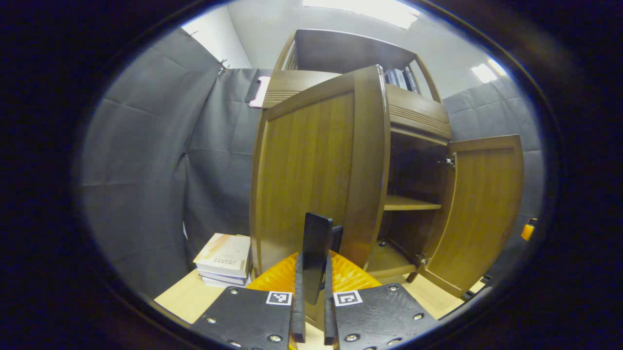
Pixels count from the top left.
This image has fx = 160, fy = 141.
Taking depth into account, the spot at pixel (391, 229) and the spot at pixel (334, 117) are 71.8 cm apart.
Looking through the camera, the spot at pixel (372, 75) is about 13.2 cm away.
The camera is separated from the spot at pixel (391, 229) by 66.0 cm.
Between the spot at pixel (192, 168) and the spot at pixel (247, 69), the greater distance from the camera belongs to the spot at pixel (247, 69).
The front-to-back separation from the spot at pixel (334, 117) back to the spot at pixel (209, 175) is 58.1 cm.
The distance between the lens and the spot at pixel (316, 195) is 18.3 cm.
